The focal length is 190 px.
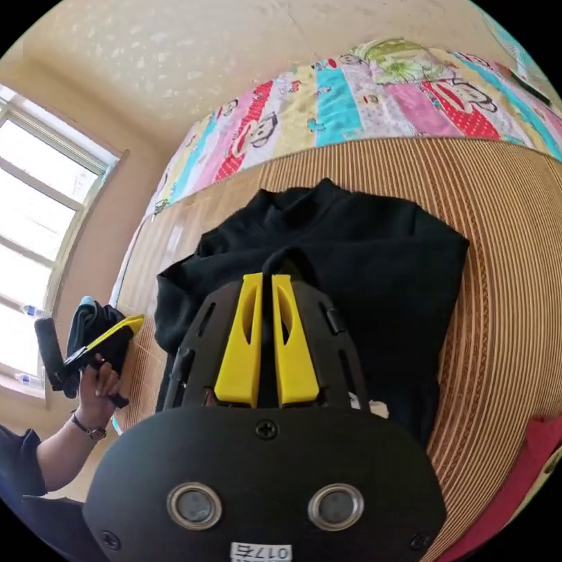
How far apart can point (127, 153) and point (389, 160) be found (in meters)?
1.949

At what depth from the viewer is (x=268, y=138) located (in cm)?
54.8

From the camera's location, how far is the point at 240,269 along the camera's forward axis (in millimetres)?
358

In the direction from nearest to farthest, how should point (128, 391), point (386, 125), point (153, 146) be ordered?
point (386, 125), point (128, 391), point (153, 146)

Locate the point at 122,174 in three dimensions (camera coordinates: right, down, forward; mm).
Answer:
(-1315, -900, 1132)

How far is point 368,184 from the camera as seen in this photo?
1.086ft

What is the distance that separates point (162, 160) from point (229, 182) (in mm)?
1524

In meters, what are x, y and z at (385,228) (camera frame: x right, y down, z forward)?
(0.165, -0.082, 0.276)

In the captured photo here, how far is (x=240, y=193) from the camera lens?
0.510m

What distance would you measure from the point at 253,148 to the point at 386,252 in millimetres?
572

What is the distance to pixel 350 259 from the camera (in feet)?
0.897

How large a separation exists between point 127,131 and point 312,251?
2057 mm

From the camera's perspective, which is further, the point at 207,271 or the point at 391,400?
the point at 207,271

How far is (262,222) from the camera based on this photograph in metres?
0.397

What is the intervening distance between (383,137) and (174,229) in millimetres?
737

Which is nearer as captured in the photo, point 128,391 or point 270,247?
point 270,247

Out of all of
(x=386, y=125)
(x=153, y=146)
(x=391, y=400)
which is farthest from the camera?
(x=153, y=146)

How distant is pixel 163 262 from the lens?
62.2 cm

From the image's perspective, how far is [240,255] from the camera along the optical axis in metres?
0.373

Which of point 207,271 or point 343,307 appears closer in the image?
point 343,307

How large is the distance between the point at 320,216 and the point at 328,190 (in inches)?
2.32

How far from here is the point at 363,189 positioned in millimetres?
333

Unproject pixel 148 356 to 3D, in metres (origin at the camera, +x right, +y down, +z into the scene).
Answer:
(-0.422, 0.245, 0.507)
